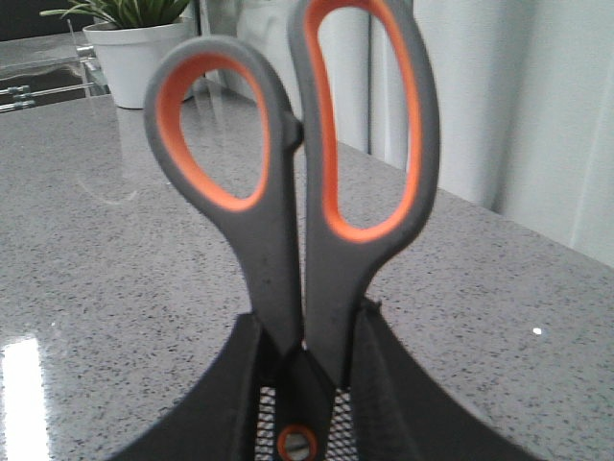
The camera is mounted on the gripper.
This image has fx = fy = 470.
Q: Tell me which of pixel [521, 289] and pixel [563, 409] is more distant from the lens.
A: It would be pixel [521, 289].
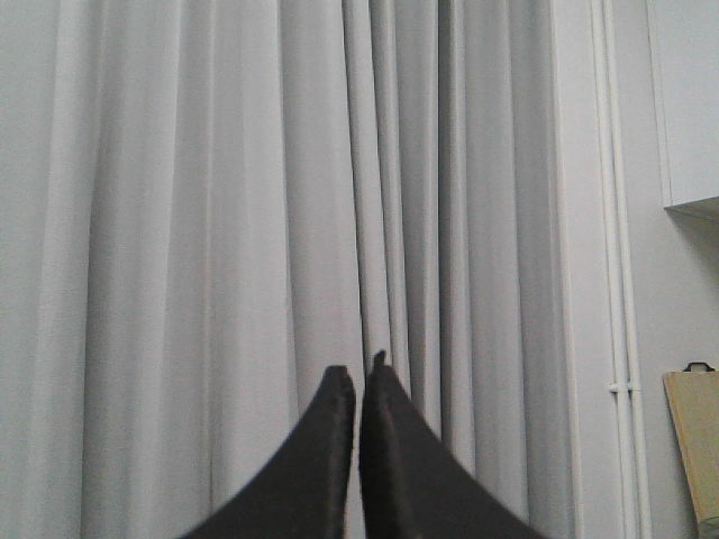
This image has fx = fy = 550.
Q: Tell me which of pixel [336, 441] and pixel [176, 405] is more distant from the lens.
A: It would be pixel [176, 405].
